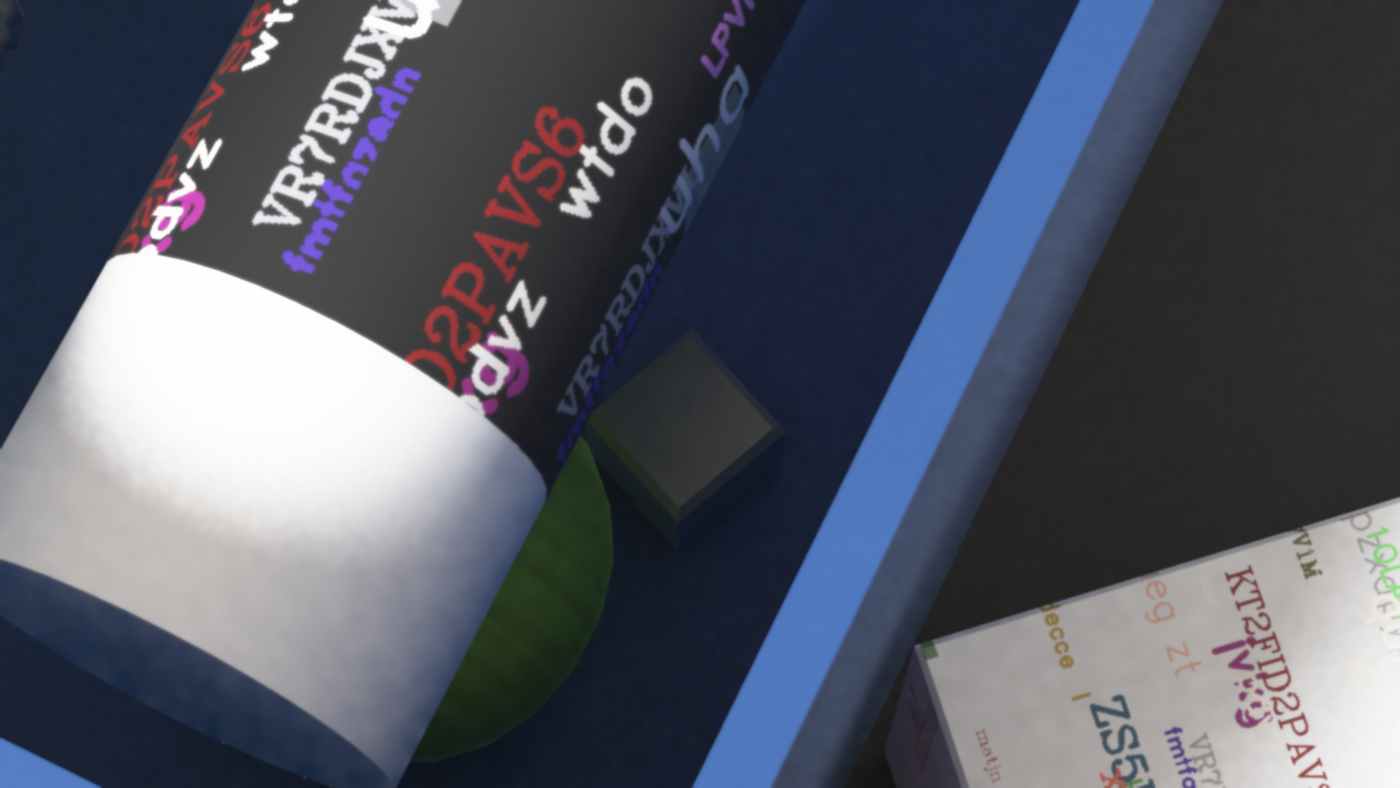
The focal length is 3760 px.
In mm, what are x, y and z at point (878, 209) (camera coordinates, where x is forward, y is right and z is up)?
(559, 27, 27)

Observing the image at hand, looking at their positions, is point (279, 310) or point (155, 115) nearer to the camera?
point (279, 310)

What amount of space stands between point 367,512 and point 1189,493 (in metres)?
0.166

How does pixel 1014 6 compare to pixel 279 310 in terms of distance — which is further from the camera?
pixel 1014 6

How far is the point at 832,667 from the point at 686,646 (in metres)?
0.167

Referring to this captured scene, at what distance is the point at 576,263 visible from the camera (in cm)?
44.1

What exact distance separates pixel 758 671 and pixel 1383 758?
0.409 ft

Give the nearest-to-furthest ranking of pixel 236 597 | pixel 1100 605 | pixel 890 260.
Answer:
pixel 236 597
pixel 1100 605
pixel 890 260

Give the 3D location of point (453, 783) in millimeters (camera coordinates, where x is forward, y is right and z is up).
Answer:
(535, -35, -55)

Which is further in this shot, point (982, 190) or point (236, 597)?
point (982, 190)

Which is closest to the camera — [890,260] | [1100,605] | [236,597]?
[236,597]

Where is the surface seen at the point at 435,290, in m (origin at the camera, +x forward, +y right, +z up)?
(0.430, -0.030, 0.012)

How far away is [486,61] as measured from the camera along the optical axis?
437mm

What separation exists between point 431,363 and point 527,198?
2.3cm

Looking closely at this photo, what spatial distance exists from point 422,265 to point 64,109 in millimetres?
150

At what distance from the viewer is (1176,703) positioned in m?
0.467

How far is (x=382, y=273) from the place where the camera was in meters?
0.429

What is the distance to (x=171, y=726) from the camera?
53.7 cm

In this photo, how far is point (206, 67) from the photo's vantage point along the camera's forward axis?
0.565m

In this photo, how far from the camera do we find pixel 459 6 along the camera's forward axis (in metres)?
0.438

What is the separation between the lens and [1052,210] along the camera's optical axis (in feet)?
1.261

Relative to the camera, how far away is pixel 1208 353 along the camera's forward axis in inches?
21.90

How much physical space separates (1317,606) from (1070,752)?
3.6 centimetres
